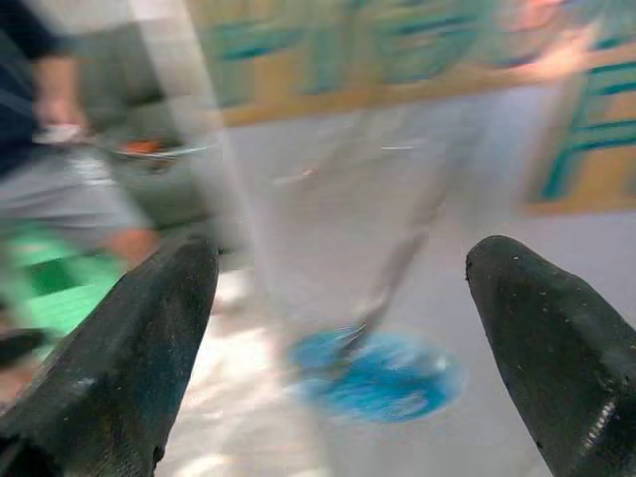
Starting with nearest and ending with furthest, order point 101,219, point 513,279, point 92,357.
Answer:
point 92,357, point 513,279, point 101,219

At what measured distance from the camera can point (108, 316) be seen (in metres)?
0.066

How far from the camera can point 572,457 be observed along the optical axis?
6.9cm

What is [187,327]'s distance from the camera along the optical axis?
0.082m

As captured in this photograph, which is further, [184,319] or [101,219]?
[101,219]

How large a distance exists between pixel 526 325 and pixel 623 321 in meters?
0.015

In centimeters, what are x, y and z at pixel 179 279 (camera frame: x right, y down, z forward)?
(-2.7, 0.9, 7.8)

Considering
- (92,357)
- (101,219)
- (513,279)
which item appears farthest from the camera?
(101,219)

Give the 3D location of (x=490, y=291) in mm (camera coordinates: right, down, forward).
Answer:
(40, 13, 93)

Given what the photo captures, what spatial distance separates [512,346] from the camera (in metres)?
0.083

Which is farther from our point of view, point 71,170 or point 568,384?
point 71,170

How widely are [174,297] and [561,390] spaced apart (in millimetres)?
71

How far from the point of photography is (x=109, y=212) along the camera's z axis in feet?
3.034

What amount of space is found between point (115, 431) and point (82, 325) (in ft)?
0.058

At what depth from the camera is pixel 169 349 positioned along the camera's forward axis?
7.3cm

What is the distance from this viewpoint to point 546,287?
0.074 m

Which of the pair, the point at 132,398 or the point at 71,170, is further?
the point at 71,170

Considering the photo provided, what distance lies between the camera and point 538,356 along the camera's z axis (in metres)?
0.075

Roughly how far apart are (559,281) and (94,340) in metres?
0.080

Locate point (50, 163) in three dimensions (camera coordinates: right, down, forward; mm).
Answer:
(-614, -165, 925)

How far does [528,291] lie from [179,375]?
7.0 cm

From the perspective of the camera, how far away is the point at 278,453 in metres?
0.824
